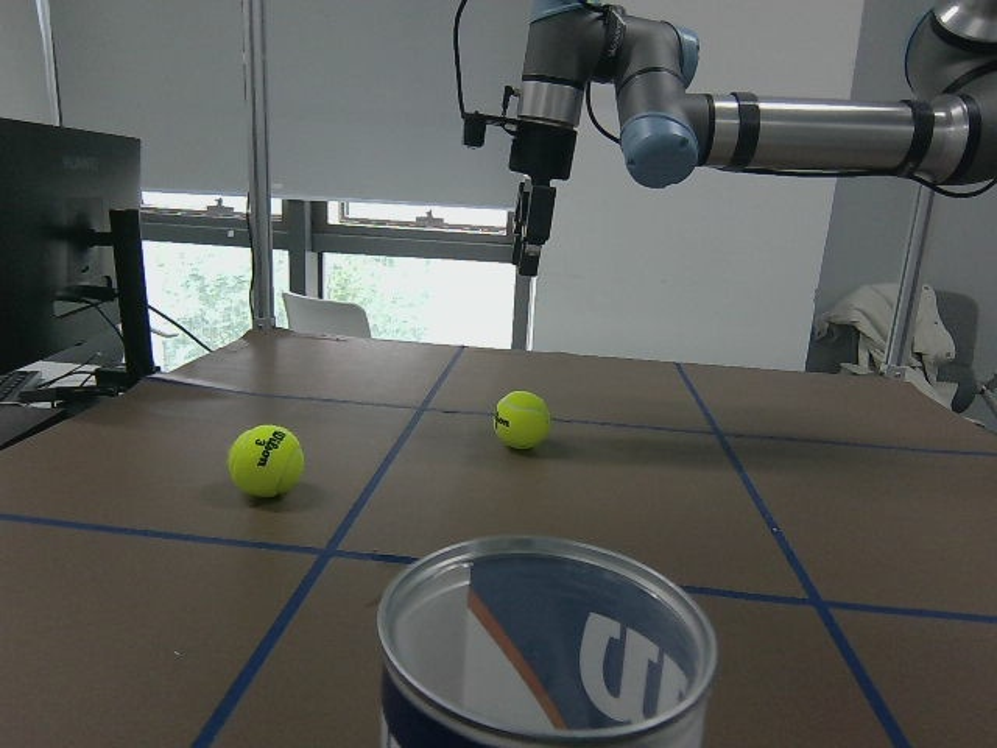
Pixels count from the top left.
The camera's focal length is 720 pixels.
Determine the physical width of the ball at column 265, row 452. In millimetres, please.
67 millimetres
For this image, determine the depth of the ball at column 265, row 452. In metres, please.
0.670 metres
